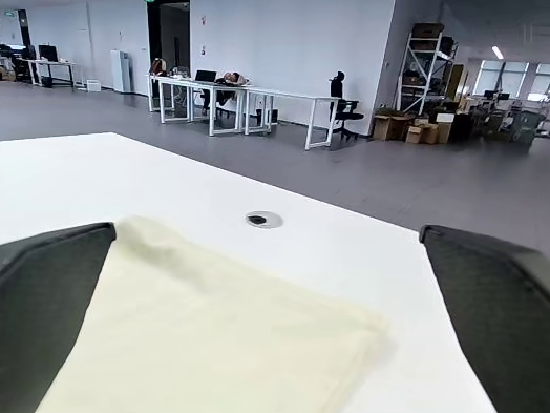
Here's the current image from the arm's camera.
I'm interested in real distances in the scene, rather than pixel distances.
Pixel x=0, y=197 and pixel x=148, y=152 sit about 326 mm from each other.
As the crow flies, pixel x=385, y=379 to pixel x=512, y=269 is 196 mm.
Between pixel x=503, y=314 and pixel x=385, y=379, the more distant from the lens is pixel x=385, y=379.
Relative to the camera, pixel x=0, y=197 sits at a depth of 435 mm.
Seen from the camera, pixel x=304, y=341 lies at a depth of 246 mm.
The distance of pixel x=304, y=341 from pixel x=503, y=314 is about 202 mm.
